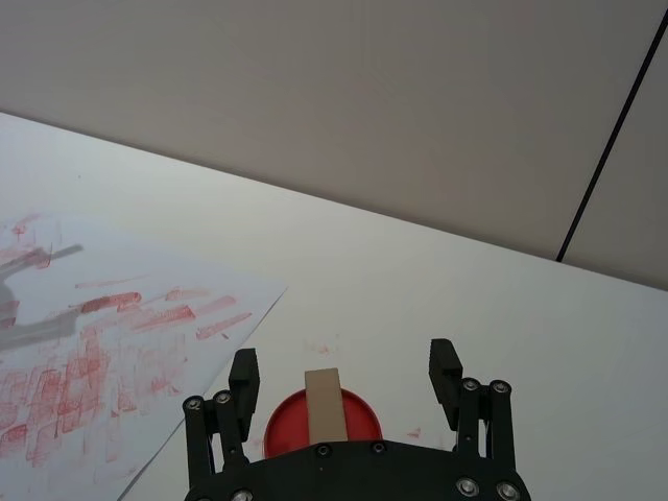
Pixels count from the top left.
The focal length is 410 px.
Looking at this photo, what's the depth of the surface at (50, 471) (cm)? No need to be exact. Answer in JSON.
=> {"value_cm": 21}
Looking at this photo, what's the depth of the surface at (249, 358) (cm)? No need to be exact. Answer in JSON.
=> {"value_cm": 17}
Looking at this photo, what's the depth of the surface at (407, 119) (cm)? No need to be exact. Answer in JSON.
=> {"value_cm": 39}
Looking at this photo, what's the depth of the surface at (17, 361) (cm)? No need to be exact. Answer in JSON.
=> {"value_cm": 26}
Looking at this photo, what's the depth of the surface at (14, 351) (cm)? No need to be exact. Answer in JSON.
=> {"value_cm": 27}
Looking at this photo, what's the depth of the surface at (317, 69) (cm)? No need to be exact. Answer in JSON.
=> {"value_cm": 40}
